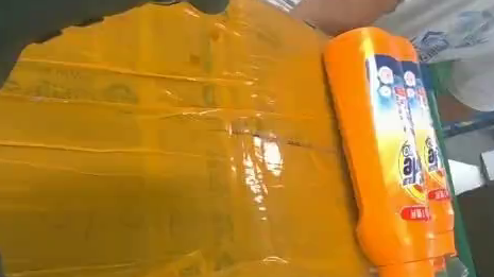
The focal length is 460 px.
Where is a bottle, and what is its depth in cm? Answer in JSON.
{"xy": [363, 68], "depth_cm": 47.5}
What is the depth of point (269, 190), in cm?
36.6
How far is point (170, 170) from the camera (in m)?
0.288
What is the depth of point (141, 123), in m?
0.281
